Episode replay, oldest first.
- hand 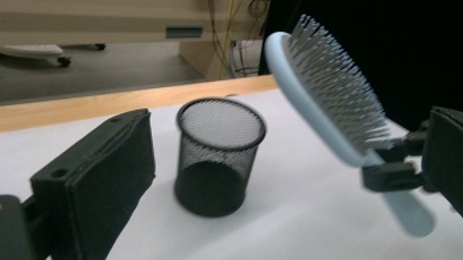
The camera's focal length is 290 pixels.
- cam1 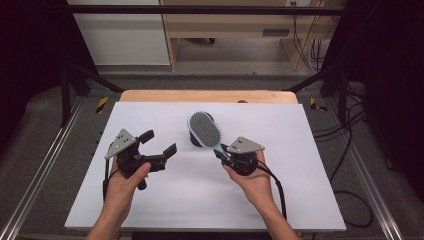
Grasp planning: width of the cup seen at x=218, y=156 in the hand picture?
7.2 centimetres.
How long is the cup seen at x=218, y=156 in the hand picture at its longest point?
12.7 centimetres.
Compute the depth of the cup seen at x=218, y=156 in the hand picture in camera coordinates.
25.8 centimetres.
